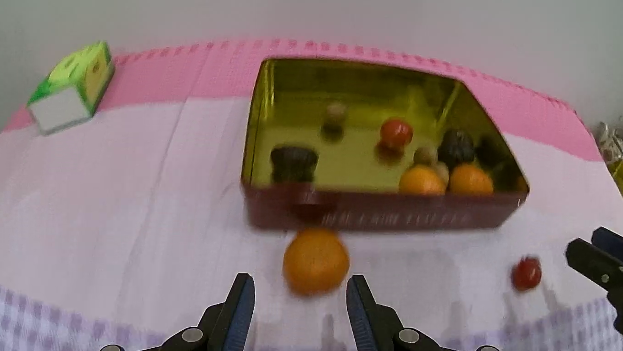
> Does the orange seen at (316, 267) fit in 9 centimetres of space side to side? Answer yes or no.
yes
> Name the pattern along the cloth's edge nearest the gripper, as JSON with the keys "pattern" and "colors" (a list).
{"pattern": "checked", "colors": ["purple", "white"]}
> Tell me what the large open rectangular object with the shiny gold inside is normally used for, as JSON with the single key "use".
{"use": "holding or storing things"}
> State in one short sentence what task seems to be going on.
The gripper seems to be moving small round items into or out of an open container.
